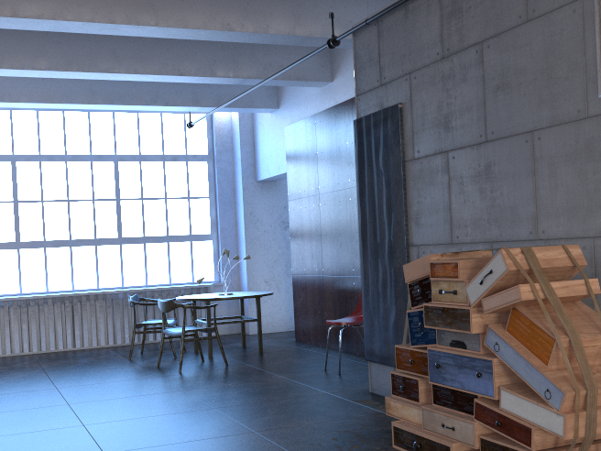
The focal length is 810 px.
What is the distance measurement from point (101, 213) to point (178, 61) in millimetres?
4014

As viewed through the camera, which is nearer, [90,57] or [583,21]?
[583,21]

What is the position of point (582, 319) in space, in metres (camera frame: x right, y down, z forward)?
(1.50, 0.50, 4.25)

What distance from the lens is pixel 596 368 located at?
4.13 meters

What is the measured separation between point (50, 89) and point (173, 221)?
3.14 m

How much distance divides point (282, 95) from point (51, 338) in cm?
500

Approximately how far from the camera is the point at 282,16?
8.08 metres

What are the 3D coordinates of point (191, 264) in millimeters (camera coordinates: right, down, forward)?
(-1801, 645, 13403)

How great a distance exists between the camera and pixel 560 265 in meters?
4.29

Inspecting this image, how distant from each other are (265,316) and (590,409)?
31.6ft

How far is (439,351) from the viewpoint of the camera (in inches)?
193

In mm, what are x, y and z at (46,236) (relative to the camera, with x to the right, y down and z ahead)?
(-3902, 181, 12580)

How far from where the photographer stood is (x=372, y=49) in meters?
7.17

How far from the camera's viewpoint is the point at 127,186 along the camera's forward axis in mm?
13082

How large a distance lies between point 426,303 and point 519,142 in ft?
4.16

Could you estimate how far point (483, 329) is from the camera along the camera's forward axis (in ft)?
14.8

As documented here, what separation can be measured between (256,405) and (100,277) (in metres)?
6.45

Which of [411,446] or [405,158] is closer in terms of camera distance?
[411,446]

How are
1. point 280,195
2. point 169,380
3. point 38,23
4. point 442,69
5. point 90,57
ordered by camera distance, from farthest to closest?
point 280,195, point 90,57, point 169,380, point 38,23, point 442,69

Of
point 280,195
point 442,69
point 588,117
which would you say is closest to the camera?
point 588,117

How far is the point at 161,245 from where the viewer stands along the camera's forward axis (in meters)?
13.2

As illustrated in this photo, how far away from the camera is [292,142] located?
11.7 metres

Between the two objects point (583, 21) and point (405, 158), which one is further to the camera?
point (405, 158)
